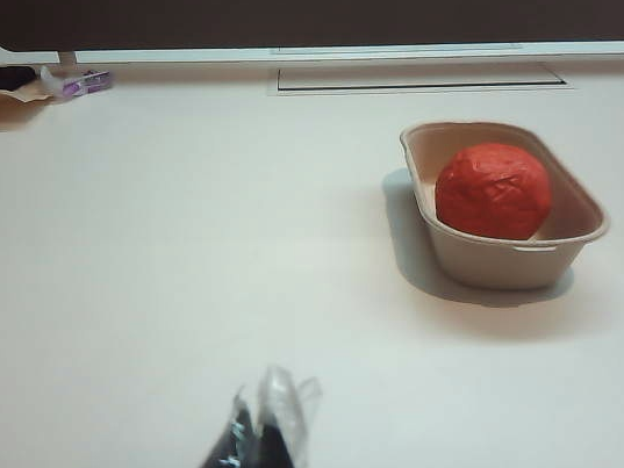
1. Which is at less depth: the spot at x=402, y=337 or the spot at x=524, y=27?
The nearer one is the spot at x=402, y=337.
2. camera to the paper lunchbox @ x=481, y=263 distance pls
It's about 32.7 cm away.
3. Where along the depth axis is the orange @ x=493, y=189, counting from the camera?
Its depth is about 33.7 cm.
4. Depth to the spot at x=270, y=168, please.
Around 50.2 cm.
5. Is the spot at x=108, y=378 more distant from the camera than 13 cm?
Yes
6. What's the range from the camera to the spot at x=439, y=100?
Roughly 65.0 cm.
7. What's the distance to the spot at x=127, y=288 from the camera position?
The spot at x=127, y=288 sits about 35.5 cm away.
